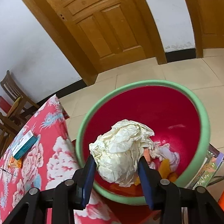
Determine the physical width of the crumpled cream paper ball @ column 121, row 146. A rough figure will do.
That'd be about 44 mm.
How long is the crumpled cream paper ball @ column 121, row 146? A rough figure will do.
64 mm or so.
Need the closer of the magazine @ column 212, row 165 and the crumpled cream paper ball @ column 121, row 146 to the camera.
The crumpled cream paper ball is closer to the camera.
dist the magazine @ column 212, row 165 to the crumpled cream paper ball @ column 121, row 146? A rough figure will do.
About 384 mm apart.
